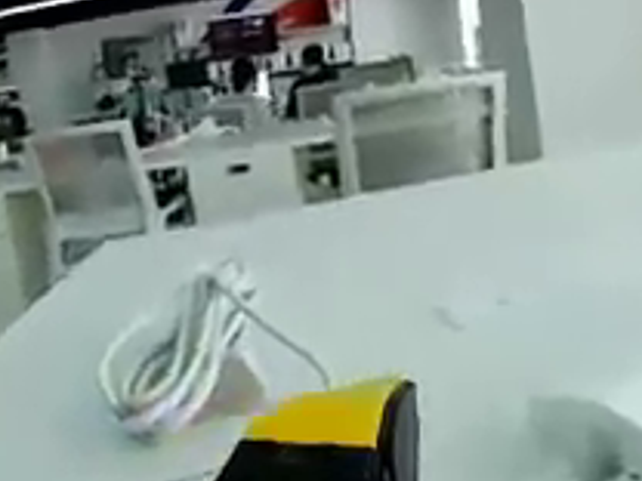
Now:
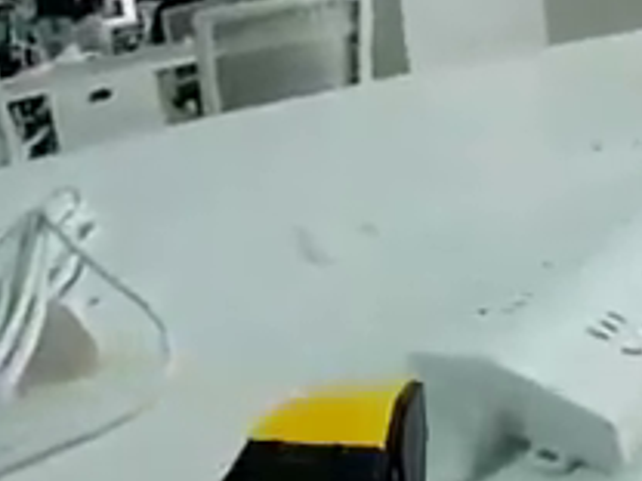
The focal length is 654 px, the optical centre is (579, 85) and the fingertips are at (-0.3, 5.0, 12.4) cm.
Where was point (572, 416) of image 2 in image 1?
out of view
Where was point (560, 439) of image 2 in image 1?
out of view
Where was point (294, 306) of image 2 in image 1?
[437, 363]
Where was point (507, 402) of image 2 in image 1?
[606, 435]
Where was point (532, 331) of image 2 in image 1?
[629, 381]
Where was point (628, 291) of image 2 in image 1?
out of view
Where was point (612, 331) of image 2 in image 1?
out of view
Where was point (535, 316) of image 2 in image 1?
[632, 369]
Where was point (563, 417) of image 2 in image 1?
out of view
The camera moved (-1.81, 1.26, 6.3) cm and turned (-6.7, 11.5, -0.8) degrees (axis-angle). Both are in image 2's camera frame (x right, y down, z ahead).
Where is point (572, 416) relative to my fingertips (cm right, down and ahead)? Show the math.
Same point in image 1: out of view, so can't triangulate
Depth ≈ 18.3 cm
Right of the camera ≈ -0.2 cm
Down from the camera ≈ 10.2 cm
Offset = (right, down, depth) - fingertips = (-0.2, 10.2, 18.3) - (-0.3, 5.0, 12.4) = (0.1, 5.2, 5.9) cm
Is that point where the fingertips would close? no
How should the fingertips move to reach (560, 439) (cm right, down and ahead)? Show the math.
Same point in image 1: out of view, so can't triangulate
Depth ≈ 18.7 cm
Right of the camera ≈ -0.6 cm
Down from the camera ≈ 11.3 cm
Offset = (right, down, depth) - fingertips = (-0.6, 11.3, 18.7) - (-0.3, 5.0, 12.4) = (-0.3, 6.3, 6.3) cm
Is that point where the fingertips would close? no
